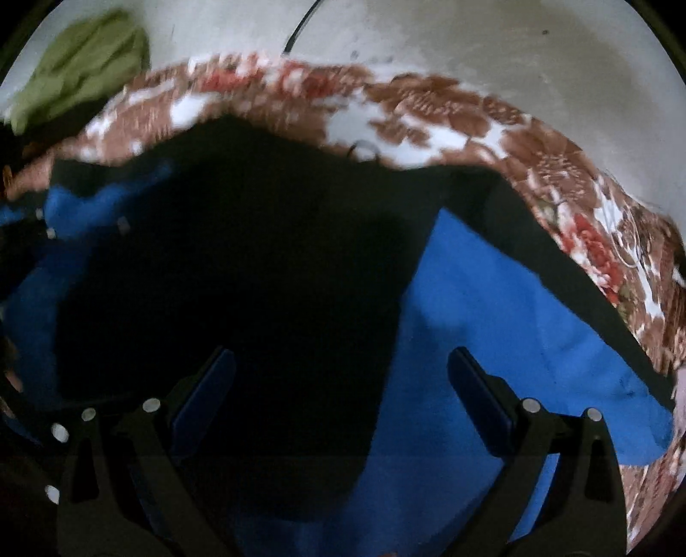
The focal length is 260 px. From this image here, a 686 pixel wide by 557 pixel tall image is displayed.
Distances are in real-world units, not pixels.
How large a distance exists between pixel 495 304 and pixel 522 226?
0.099 metres

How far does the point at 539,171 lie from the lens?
28.9 cm

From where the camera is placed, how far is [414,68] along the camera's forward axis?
1.122ft

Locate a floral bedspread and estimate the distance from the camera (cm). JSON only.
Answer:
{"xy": [449, 112], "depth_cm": 32.2}

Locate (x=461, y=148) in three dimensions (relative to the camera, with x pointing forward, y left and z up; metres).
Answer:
(0.299, -0.160, 0.174)

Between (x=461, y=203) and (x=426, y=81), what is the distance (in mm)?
298

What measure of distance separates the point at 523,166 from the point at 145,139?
568 mm

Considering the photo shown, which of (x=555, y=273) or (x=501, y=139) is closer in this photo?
(x=555, y=273)

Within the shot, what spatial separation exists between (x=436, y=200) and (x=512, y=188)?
3.89 inches

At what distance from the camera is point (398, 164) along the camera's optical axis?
27.7cm

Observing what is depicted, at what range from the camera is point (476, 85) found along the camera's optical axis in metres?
0.318

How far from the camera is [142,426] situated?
49mm

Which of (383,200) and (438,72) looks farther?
(438,72)

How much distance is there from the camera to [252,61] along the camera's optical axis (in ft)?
1.194

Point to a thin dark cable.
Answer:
[300,25]

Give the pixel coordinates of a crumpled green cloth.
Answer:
(77,64)

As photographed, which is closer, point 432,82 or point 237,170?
point 237,170

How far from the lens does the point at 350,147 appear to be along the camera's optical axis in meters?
0.284

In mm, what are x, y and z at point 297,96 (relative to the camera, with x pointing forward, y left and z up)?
(345, 73, 290)

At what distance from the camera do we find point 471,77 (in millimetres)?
319
